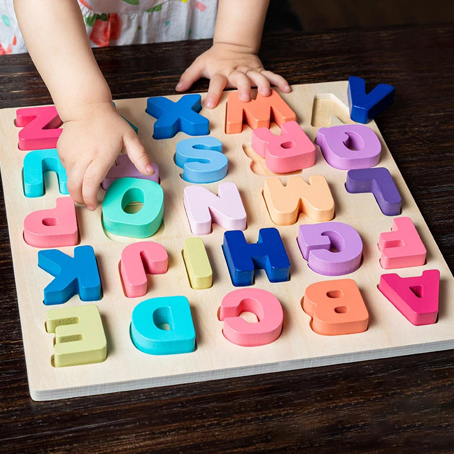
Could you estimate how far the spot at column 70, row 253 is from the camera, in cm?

That's 69.1 centimetres.

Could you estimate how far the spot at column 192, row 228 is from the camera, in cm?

That's 71.3 centimetres.

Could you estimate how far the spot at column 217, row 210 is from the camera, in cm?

That's 71.5 centimetres.

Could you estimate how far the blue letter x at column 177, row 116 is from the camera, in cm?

That's 78.7 centimetres.

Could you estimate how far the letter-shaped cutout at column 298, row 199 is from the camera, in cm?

That's 72.6 centimetres.

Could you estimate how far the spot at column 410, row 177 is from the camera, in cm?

That's 76.7 centimetres.

